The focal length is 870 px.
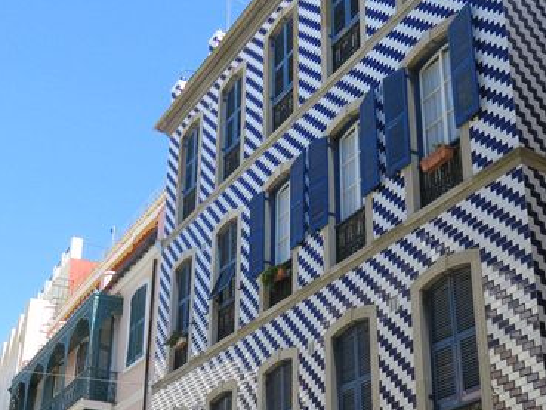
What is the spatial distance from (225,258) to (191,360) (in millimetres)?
2381

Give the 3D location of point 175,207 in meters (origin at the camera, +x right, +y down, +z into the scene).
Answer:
(-2.49, 0.09, 22.44)

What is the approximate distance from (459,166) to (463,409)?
3.51 m

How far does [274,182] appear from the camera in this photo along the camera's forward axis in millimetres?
17670

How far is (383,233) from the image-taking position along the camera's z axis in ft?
44.7

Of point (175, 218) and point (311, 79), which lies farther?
point (175, 218)

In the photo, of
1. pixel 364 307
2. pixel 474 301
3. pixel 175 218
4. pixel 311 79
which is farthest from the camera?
pixel 175 218

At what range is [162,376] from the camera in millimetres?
20531

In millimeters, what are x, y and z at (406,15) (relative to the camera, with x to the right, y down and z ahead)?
(2194, -3090, 14696)

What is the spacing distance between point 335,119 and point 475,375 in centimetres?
621

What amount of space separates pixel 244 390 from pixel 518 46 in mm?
8159

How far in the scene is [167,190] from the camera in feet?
76.0

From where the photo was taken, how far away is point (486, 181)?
11.8 m

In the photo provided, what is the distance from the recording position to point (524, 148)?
11383 mm

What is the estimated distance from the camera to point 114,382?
2367 centimetres

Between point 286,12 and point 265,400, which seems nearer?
point 265,400

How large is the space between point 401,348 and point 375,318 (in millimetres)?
887

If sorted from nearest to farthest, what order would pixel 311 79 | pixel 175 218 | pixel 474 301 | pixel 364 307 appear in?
pixel 474 301 < pixel 364 307 < pixel 311 79 < pixel 175 218

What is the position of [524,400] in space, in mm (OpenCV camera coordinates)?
(3014, 2335, 10250)

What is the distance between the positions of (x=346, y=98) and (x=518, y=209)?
5.32 metres

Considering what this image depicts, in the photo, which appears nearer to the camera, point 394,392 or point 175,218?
point 394,392

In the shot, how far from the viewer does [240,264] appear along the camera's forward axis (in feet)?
59.5

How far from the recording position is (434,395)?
38.6ft
